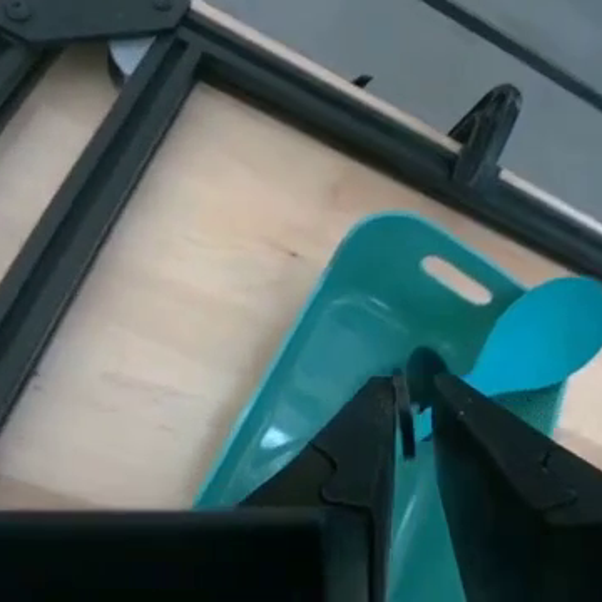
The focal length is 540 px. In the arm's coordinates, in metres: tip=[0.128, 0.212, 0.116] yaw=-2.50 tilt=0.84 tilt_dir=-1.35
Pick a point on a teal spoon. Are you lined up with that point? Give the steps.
Teal spoon: at (542, 328)
Where the gripper would land if it went straight down: (264, 468)
Error right in the image: about 0.087 m
Error up in the image: about 0.048 m
Image right, in the arm's axes = (cos(yaw), sin(yaw)) = (cos(-2.50), sin(-2.50)) = (-0.801, -0.598)
Image up, in the arm's axes = (-sin(yaw), cos(yaw)) = (0.598, -0.801)
Move = error right * image right + error up * image up = 0.087 * (-0.801, -0.598) + 0.048 * (0.598, -0.801) = (-0.041, -0.090) m
New position = tip + move = (0.128, 0.212) + (-0.041, -0.090) = (0.087, 0.122) m
Length of the move = sqrt((-0.041)^2 + (-0.090)^2) = 0.099 m
Lined up (within 0.02 m)? 0.099 >= 0.02, so no
